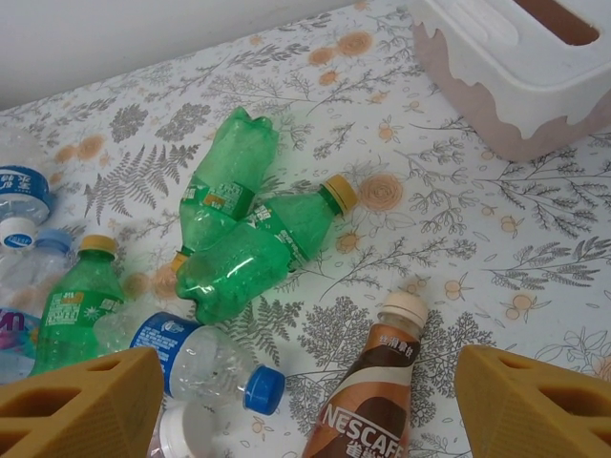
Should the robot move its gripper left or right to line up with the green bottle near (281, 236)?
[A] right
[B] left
B

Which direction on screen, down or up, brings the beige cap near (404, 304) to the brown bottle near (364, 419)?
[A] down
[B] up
A

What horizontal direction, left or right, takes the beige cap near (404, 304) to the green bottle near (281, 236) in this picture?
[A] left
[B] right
A

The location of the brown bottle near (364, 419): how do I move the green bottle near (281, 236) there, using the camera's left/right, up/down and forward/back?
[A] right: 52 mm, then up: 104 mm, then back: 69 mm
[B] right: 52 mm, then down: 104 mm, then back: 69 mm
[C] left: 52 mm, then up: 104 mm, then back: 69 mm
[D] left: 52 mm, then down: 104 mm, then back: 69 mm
B

